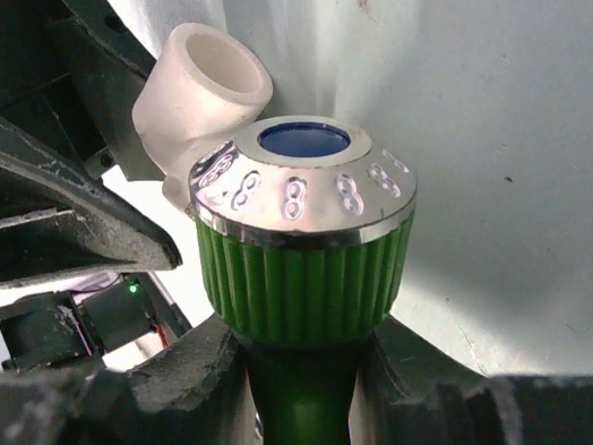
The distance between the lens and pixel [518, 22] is 3.2 inches.
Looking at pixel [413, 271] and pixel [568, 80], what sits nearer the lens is pixel [568, 80].
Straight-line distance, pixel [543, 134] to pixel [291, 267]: 2.1 inches.
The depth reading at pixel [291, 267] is 2.8 inches.
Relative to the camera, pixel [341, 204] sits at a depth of 2.7 inches.
